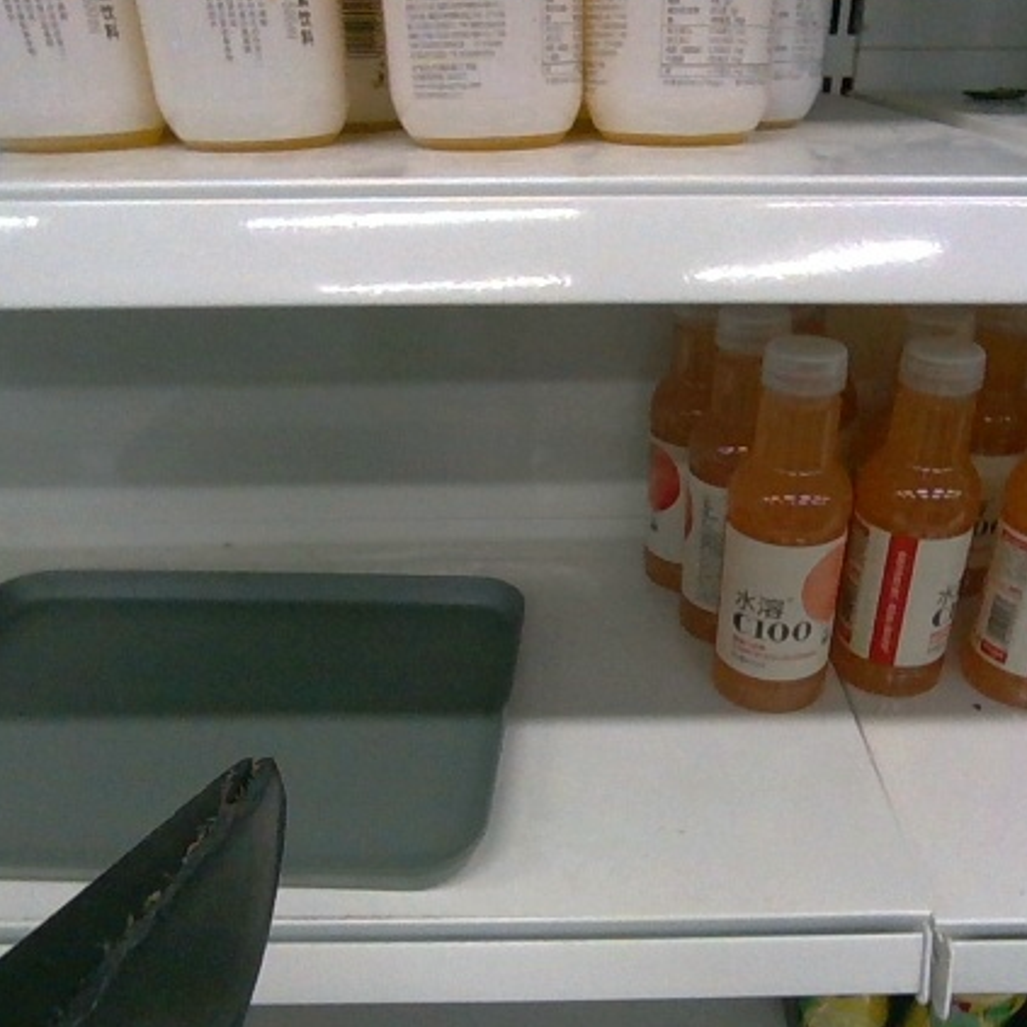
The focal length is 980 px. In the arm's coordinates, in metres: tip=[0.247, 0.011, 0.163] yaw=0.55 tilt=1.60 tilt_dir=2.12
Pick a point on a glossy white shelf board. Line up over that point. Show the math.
Glossy white shelf board: at (867, 205)
Going straight down, the gripper lands: below the picture
Offset right in the picture ≈ 0.065 m
Offset up in the picture ≈ 0.206 m
Picture right, in the arm's axes = (cos(yaw), sin(yaw)) = (cos(0.55), sin(0.55)) = (0.853, 0.523)
Picture up, in the arm's axes = (-sin(yaw), cos(yaw)) = (-0.523, 0.853)
Move = offset right · picture right + offset up · picture up = 0.065 · (0.853, 0.523) + 0.206 · (-0.523, 0.853) = (-0.052, 0.210) m
Goal = tip + move = (0.247, 0.011) + (-0.052, 0.210) = (0.195, 0.221) m
Distance to move = √((-0.052)² + 0.210²) = 0.216 m
Lined up already (within 0.02 m)? 0.216 ≥ 0.02, so no
